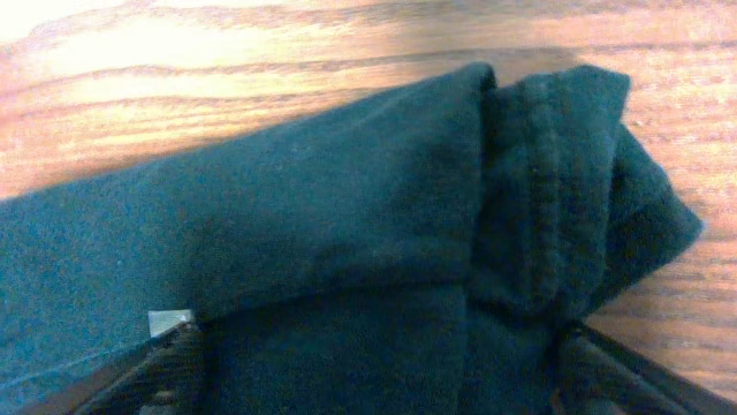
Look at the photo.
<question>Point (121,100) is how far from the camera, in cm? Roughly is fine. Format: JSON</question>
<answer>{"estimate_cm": 16}</answer>
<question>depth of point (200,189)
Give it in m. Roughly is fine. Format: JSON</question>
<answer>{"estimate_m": 0.12}</answer>
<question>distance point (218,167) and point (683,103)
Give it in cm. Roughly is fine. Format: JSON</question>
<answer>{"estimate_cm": 14}</answer>
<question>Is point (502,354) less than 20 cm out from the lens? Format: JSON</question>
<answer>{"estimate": true}</answer>
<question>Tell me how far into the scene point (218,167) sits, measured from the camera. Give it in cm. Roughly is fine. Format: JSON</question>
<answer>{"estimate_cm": 12}</answer>
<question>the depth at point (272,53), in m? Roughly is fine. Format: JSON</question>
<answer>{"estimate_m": 0.14}</answer>
